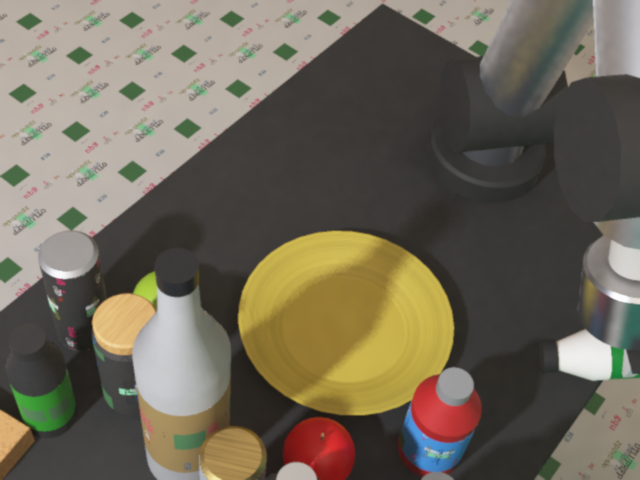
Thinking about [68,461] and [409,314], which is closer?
[68,461]

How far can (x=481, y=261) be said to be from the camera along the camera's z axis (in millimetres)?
1059

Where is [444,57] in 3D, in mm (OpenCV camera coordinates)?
(162, -237, 1253)

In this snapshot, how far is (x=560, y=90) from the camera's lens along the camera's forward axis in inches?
40.53

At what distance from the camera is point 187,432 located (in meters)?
0.780

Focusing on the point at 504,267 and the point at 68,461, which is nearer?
the point at 68,461

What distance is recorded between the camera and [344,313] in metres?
0.999

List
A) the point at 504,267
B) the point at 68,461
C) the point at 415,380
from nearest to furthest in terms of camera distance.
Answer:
the point at 68,461, the point at 415,380, the point at 504,267

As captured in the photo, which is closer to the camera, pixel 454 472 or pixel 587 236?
pixel 454 472

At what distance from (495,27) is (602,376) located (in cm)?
183.9

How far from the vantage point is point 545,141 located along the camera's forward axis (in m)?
1.066

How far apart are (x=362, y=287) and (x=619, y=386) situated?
1.082 metres

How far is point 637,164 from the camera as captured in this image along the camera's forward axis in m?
0.641

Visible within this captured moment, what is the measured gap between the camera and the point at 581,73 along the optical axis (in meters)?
2.464

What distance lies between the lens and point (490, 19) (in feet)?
8.404

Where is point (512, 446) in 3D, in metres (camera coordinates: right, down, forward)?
(0.186, 0.199, 0.929)

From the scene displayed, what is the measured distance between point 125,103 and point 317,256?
4.476 feet

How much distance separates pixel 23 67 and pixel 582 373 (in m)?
1.816

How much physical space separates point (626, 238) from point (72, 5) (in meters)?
2.030

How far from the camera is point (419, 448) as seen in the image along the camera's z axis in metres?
0.866

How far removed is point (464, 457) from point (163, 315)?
372mm

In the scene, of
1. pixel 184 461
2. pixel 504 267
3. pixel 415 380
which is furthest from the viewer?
pixel 504 267

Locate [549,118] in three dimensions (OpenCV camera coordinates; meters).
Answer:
(0.247, -0.131, 1.035)
